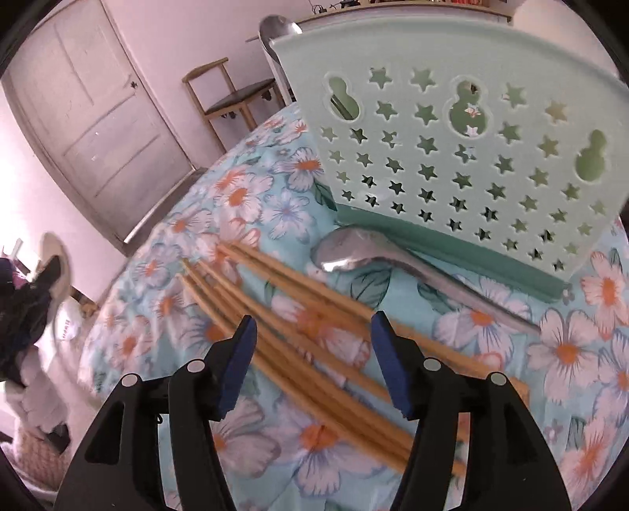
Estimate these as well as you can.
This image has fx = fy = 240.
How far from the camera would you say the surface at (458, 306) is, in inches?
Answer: 5 in
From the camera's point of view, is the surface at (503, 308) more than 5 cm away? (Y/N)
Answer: Y
